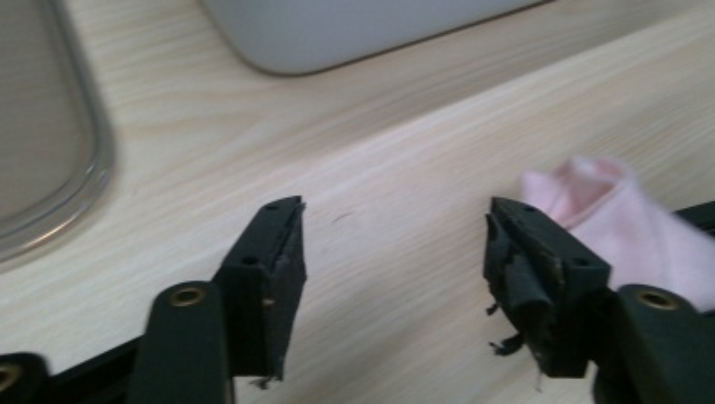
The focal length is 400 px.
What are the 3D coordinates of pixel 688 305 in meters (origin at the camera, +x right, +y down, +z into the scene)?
(0.055, 0.017, 0.064)

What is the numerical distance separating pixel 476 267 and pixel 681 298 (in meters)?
0.079

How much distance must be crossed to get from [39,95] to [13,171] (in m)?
0.038

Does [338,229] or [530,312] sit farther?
[338,229]

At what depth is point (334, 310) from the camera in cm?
12.9

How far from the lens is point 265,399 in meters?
0.113

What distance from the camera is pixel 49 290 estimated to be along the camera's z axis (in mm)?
122

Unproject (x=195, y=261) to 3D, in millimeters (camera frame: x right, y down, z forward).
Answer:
(-54, 20, 132)

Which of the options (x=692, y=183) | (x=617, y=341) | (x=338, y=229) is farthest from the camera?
(x=692, y=183)

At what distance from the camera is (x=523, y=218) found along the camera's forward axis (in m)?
0.091

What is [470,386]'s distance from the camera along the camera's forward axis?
0.398ft

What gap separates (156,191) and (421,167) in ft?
0.336

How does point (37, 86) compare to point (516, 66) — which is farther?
point (516, 66)

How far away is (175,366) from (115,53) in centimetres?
17.4

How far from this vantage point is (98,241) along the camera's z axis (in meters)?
0.132

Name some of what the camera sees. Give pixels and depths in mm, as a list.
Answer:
- cloth (614, 216): 115 mm

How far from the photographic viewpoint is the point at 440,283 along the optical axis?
0.138m

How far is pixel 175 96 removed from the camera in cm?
16.9
